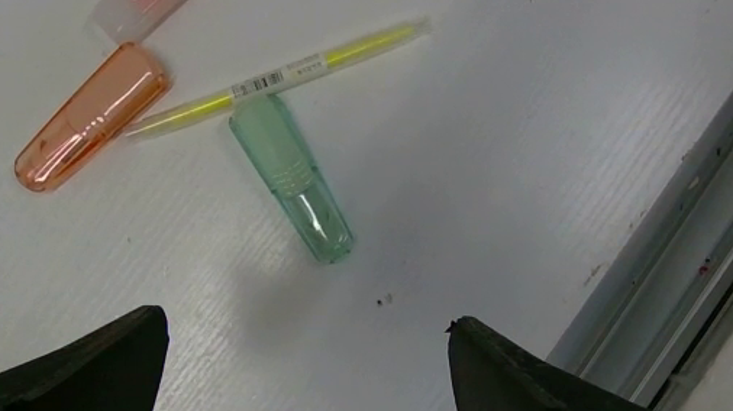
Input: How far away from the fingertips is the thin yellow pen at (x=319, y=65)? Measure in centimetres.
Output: 16.5 centimetres
